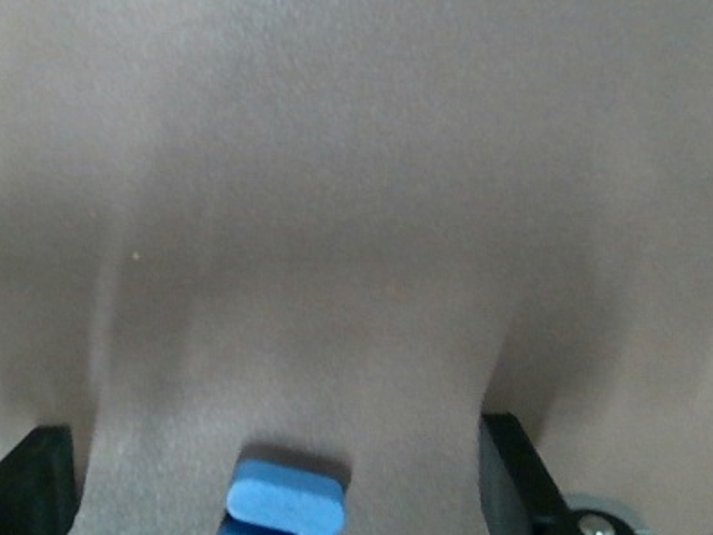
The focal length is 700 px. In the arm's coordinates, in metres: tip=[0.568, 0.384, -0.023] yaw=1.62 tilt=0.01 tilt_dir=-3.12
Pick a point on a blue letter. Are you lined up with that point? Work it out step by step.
Blue letter: pixel (279, 534)
Where the gripper would land: (276, 425)
Offset right in the image ≈ 0.002 m
Offset up in the image ≈ -0.013 m
Image right, in the arm's axes = (cos(yaw), sin(yaw)) = (cos(1.62), sin(1.62)) = (-0.049, 0.999)
Image up, in the arm's axes = (-sin(yaw), cos(yaw)) = (-0.999, -0.049)
Move = offset right × image right + offset up × image up = 0.002 × (-0.049, 0.999) + (-0.013) × (-0.999, -0.049) = (0.013, 0.003) m
New position = tip + move = (0.568, 0.384) + (0.013, 0.003) = (0.581, 0.387) m
Length of the move = √(0.013² + 0.003²) = 0.013 m
Lined up (within 0.02 m)? 0.013 < 0.02, so yes
